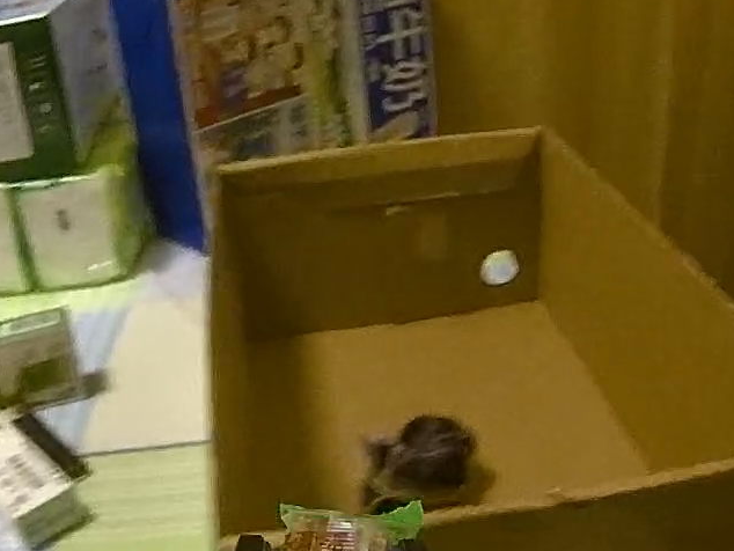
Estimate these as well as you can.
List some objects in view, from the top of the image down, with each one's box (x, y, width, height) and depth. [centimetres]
1. green white box: [15, 119, 136, 170]; 67.4 cm
2. dark brown object: [364, 414, 113, 99]; 43.3 cm

